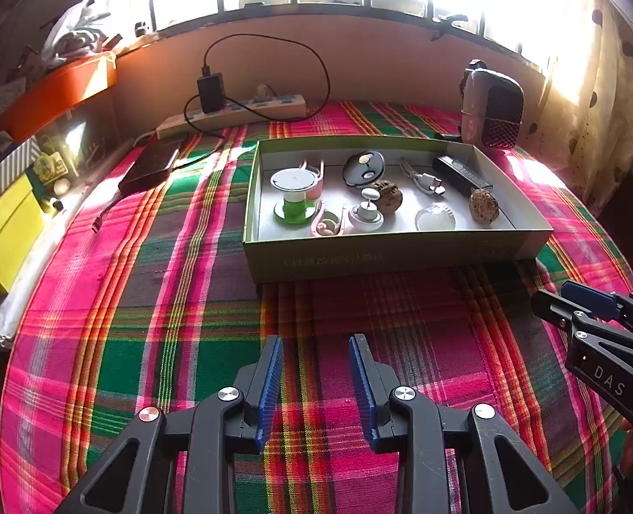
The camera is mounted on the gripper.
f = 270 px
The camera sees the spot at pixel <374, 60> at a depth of 428 mm.
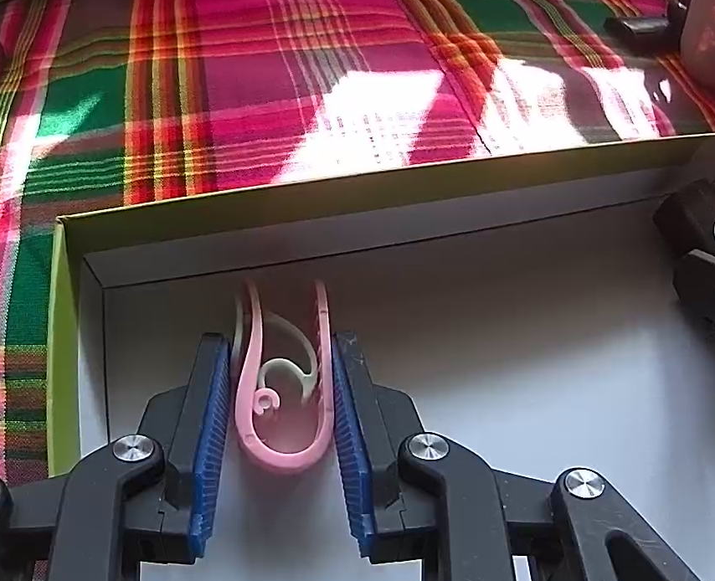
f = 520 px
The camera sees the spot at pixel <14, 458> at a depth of 110 mm.
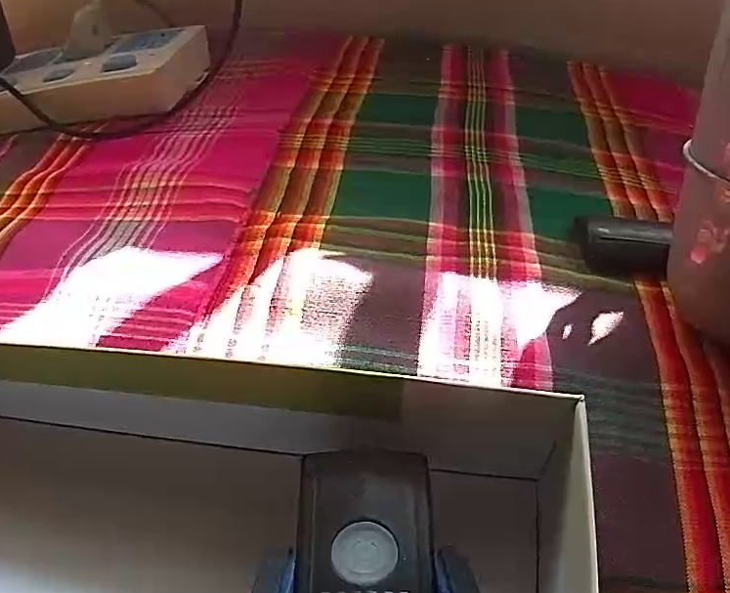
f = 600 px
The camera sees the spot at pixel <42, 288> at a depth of 198 mm.
